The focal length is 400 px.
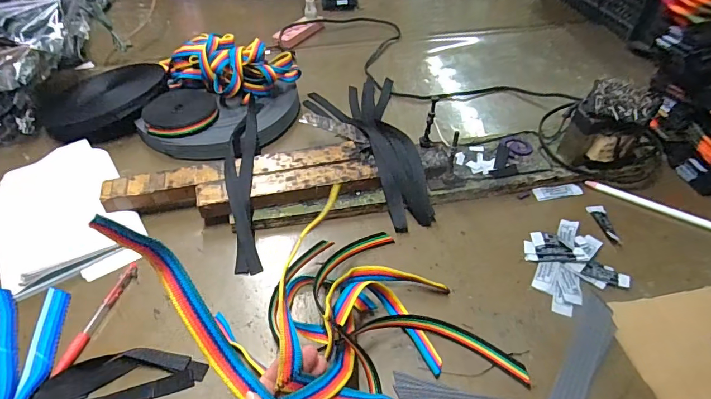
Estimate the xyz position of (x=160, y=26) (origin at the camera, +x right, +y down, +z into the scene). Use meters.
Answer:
(-0.660, -0.583, 1.363)

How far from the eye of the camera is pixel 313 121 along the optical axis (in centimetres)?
58.7

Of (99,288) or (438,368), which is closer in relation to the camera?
(438,368)

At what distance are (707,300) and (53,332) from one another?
698 mm

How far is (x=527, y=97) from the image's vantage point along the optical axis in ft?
2.468

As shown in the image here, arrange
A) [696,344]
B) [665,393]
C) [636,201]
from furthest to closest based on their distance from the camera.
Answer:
[636,201]
[696,344]
[665,393]

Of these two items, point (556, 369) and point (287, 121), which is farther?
point (287, 121)

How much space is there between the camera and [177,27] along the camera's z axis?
4.603 ft

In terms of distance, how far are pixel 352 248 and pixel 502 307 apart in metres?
0.178

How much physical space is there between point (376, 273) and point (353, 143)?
0.209m

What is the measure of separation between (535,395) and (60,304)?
0.491 m

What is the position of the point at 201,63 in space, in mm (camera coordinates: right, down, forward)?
(-245, -216, 644)

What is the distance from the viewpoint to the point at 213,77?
25.37 inches

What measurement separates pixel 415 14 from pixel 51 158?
3.910 ft

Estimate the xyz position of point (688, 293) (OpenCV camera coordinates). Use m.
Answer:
(0.369, 0.105, 0.456)

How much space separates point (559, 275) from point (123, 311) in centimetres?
48.6

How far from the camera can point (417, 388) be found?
37.7 centimetres

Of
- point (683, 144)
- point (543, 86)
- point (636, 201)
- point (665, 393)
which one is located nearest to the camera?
point (665, 393)

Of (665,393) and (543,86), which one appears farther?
(543,86)

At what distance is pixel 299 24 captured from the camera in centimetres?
93.2

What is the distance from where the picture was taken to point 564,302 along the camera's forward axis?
17.43 inches

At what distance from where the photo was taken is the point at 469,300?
44.8 centimetres

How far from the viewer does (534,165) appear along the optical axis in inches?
22.84
